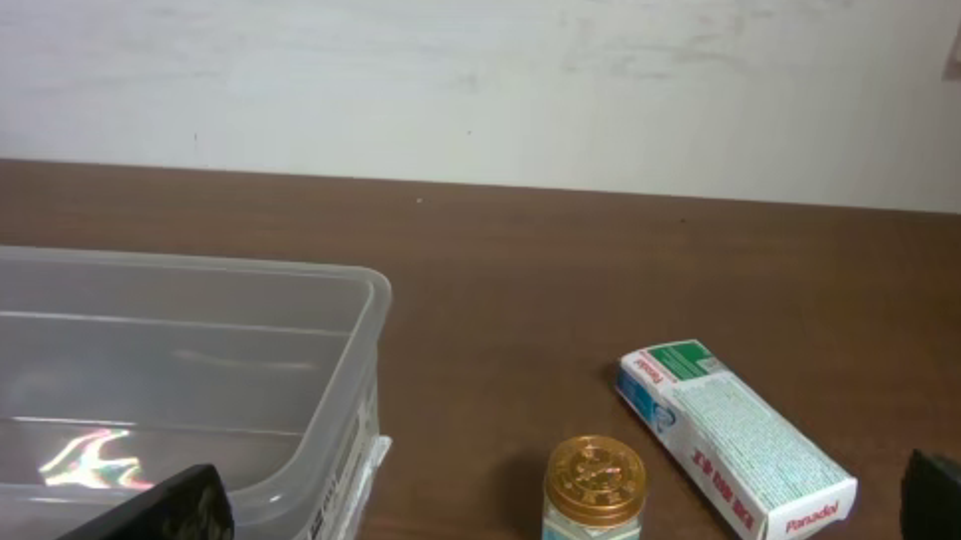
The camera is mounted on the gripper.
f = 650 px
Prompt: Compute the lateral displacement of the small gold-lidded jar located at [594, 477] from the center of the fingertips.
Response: Centering the tool tip on the small gold-lidded jar located at [594, 477] calls for a sideways translation of 0.8 in to the right.

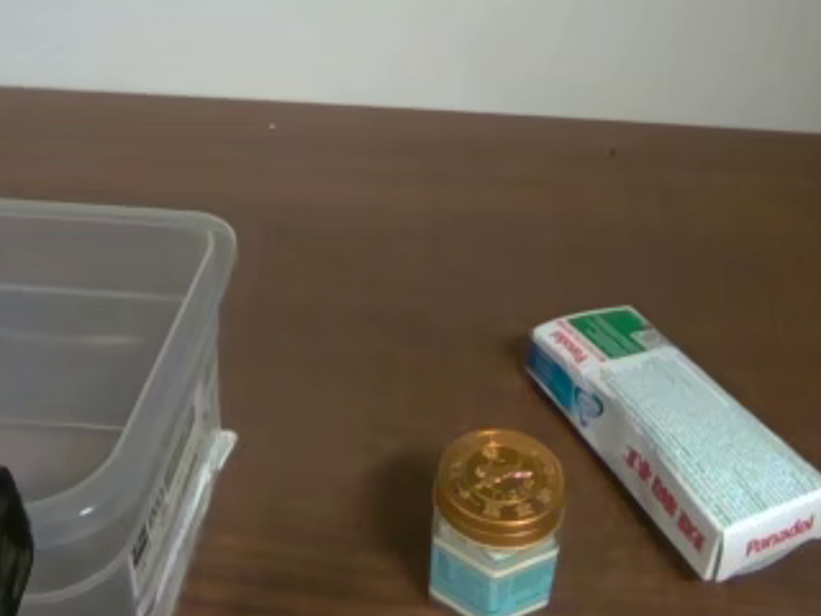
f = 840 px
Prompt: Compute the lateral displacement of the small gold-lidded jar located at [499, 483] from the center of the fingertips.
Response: Centering the tool tip on the small gold-lidded jar located at [499, 483] calls for a sideways translation of 0.8 in to the right.

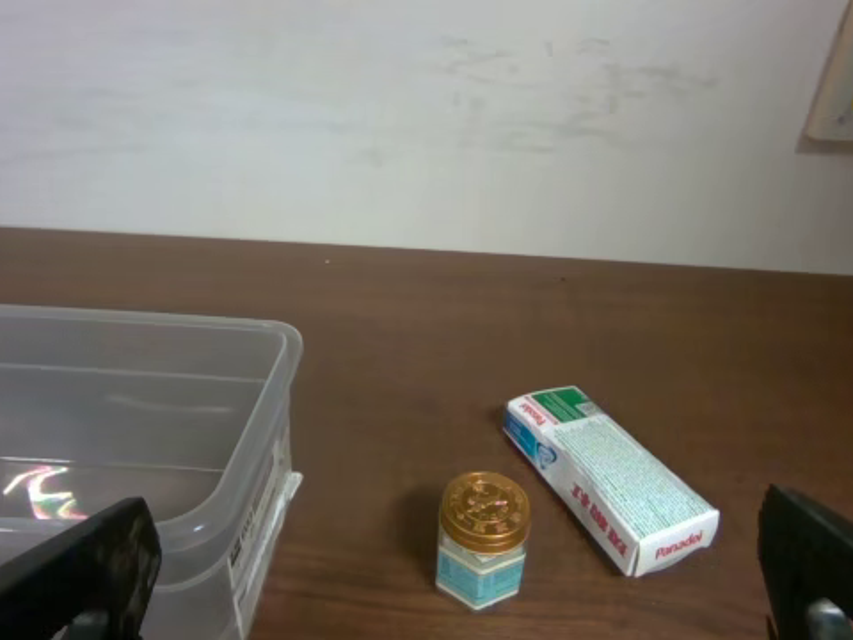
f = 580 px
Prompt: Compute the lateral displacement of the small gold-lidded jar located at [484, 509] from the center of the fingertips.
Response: Centering the tool tip on the small gold-lidded jar located at [484, 509] calls for a sideways translation of 0.8 in to the right.

